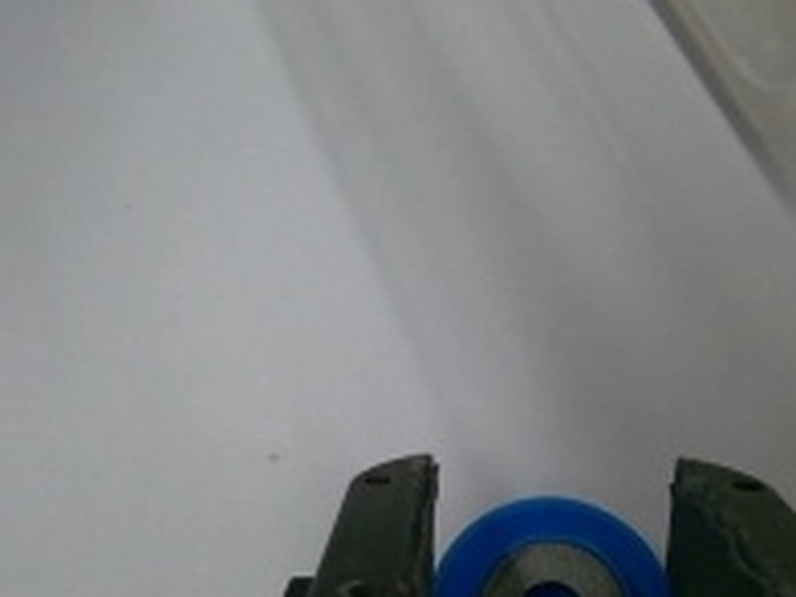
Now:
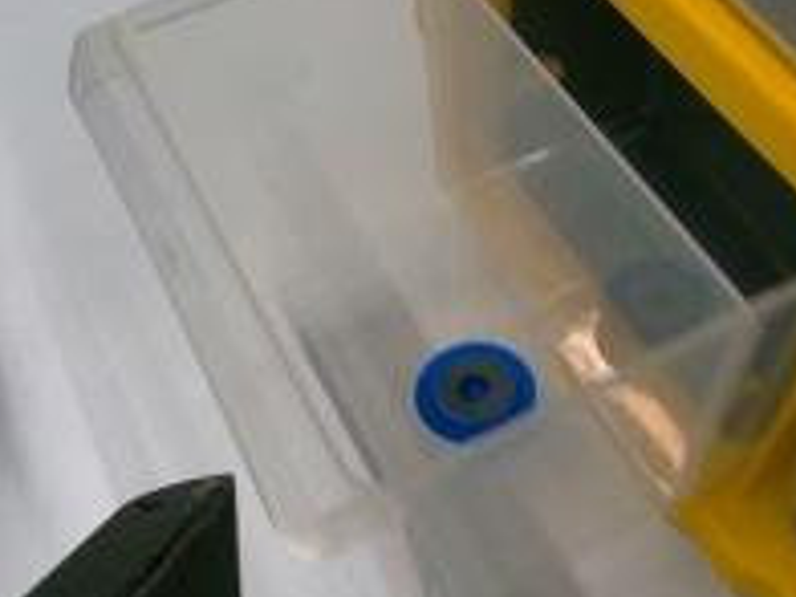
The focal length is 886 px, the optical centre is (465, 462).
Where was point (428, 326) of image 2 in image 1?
out of view
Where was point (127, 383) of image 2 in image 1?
out of view
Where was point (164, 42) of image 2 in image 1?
out of view
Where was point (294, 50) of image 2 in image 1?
out of view
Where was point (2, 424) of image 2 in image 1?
out of view
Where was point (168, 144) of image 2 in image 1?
out of view
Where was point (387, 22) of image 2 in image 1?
out of view
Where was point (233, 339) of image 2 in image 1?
out of view
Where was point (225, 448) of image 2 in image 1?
out of view
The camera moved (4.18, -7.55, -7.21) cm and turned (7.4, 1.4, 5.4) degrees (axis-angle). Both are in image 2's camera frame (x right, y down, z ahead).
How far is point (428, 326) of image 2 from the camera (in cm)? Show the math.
Match in image 1: out of view, so can't triangulate
Estimated depth: about 26.4 cm
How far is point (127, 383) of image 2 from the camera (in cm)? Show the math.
Match in image 1: out of view, so can't triangulate
Estimated depth: about 25.8 cm
